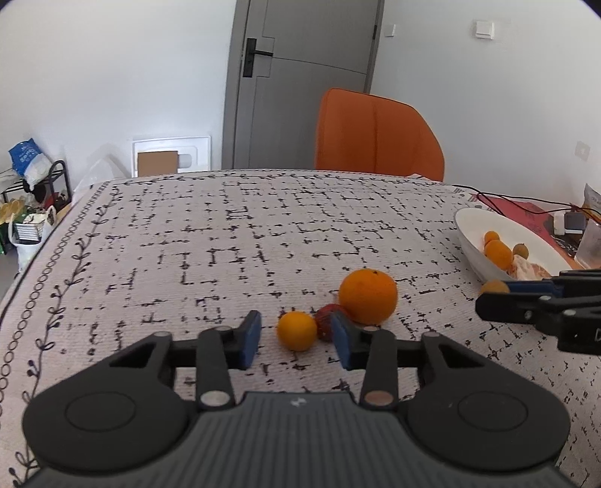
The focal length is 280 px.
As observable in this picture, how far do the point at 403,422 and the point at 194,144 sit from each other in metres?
1.637

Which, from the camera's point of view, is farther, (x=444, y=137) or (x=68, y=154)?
(x=68, y=154)

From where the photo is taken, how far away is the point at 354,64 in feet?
4.682

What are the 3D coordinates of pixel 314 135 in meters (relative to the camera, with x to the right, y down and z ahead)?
(0.100, -0.710, 1.631)

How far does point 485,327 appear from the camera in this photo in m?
0.198

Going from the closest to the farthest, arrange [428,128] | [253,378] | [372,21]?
[253,378] → [428,128] → [372,21]

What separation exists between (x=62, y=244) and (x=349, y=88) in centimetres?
174.0

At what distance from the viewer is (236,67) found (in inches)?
49.71

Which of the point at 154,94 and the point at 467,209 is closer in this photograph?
the point at 467,209

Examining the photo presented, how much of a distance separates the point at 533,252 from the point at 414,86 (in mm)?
1276

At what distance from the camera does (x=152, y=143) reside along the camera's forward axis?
1340 millimetres

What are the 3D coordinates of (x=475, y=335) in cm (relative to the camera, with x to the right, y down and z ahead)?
(14.8, 7.1, 19.1)

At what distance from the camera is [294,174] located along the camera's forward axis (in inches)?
17.10

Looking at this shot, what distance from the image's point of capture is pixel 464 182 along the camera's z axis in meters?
1.023

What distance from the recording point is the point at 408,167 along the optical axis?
815 mm

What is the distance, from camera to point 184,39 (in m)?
1.082

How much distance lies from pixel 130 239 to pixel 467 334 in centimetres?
31.5

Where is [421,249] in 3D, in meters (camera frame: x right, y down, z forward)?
(0.138, -0.001, 0.291)

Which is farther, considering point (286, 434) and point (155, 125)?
point (155, 125)

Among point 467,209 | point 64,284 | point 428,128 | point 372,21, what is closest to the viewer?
point 64,284

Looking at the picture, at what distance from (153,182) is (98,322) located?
26.2cm

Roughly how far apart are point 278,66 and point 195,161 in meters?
0.724

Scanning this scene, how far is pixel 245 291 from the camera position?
0.202 m
